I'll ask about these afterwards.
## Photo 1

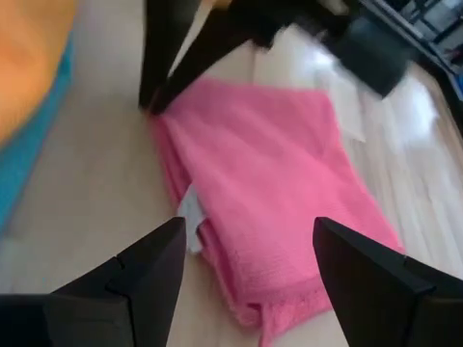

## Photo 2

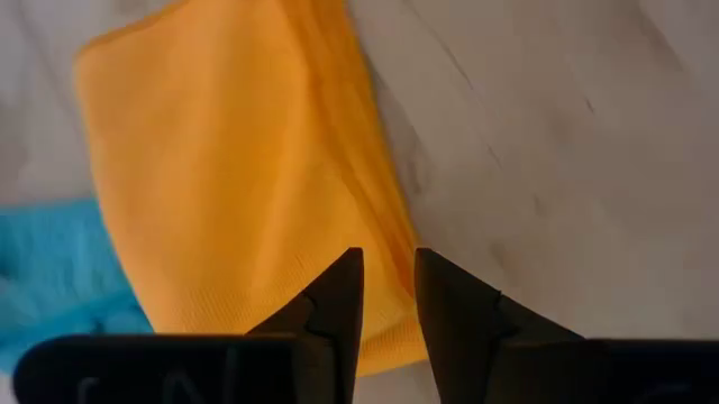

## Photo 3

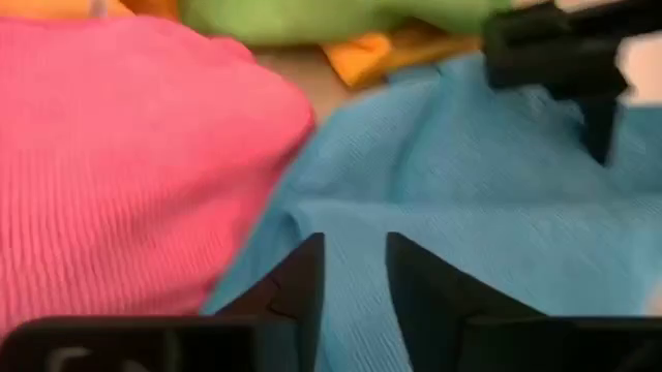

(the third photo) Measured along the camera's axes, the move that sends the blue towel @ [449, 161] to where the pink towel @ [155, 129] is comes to 4.8 in to the left, 0.3 in up and 1.8 in back.
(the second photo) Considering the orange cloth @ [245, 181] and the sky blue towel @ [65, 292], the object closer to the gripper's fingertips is the orange cloth.
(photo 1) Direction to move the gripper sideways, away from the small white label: right.
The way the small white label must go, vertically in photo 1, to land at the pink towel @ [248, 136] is up.
